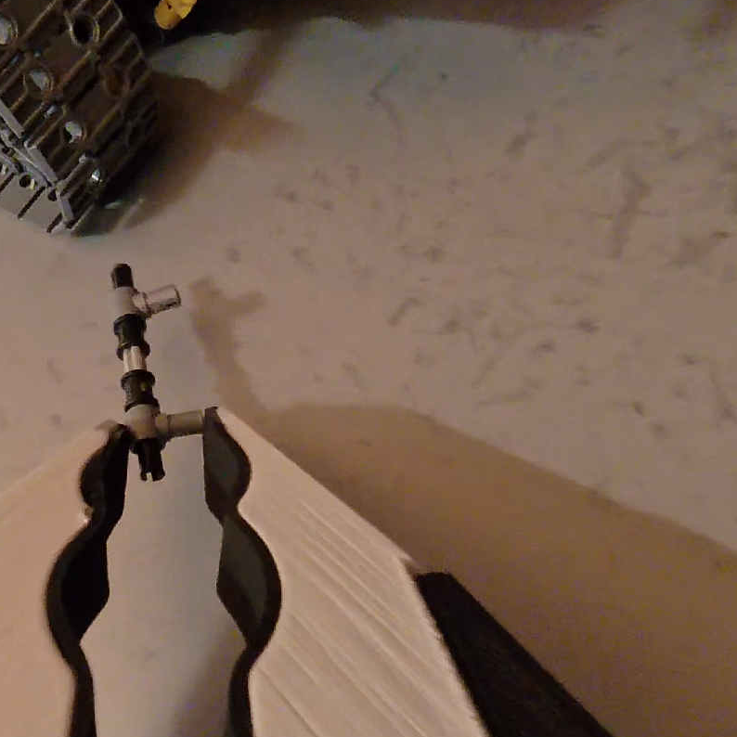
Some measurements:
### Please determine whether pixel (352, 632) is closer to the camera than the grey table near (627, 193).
yes

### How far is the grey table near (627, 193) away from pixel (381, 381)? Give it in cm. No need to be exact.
7 cm

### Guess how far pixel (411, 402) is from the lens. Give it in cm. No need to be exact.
Depth: 17 cm.

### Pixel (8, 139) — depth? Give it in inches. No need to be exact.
Close to 7 in.

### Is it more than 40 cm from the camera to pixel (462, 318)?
no

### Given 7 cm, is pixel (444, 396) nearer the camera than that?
no

